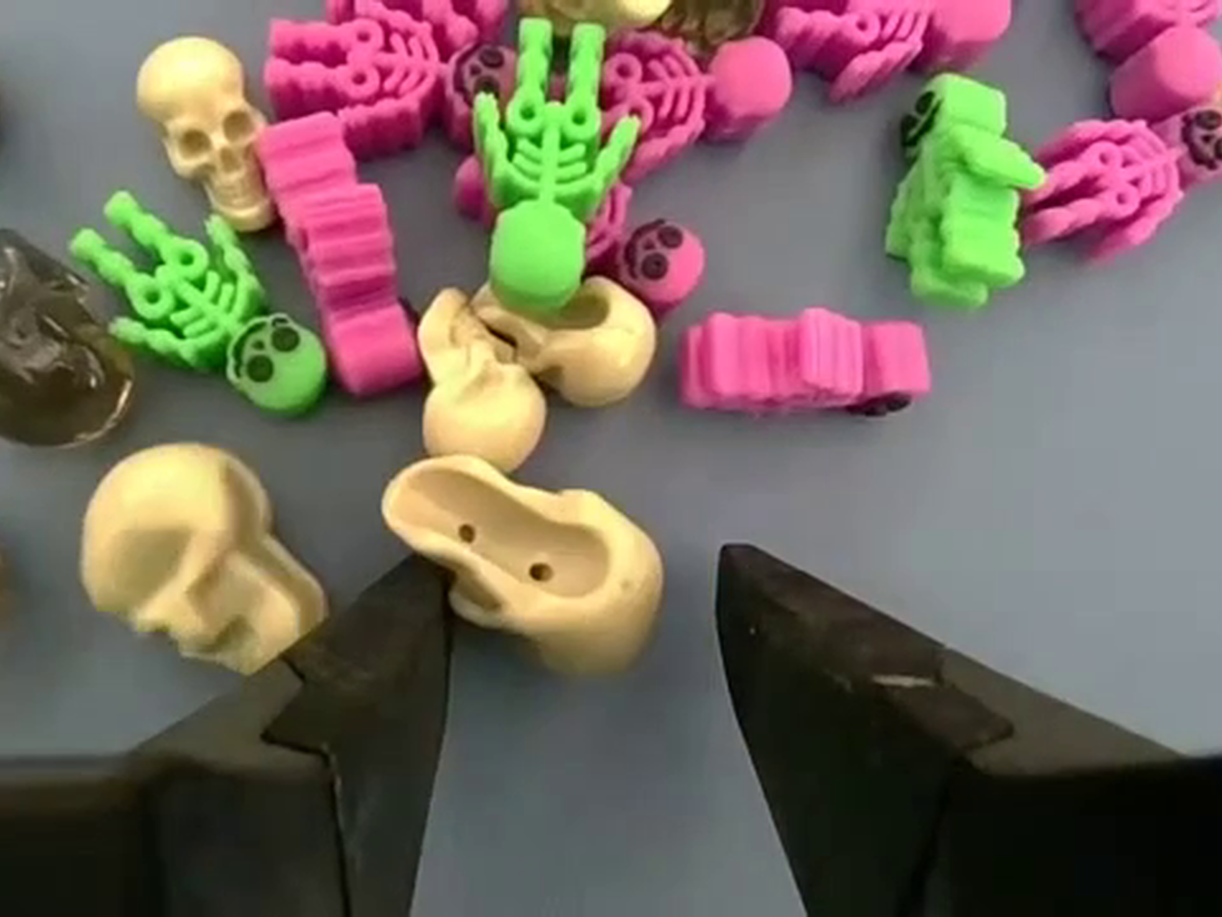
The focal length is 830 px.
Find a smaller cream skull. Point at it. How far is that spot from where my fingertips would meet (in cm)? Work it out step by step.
Where the fingertips would meet: pixel (579, 595), depth ≈ 10.9 cm
Smaller cream skull: pixel (189, 77), depth ≈ 10.0 cm
Forward = object depth − fingertip depth = 10.0 − 10.9 = -0.9 cm
Right of the fingertips ≈ -4.8 cm
Down from the fingertips ≈ -6.5 cm
Straight-line distance = √(forward² + right² + down²) = √((-0.9)² + (-4.8)² + (-6.5)²) = 8.1 cm
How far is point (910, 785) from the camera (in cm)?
6.3
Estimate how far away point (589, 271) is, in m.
0.109
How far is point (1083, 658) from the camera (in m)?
0.115
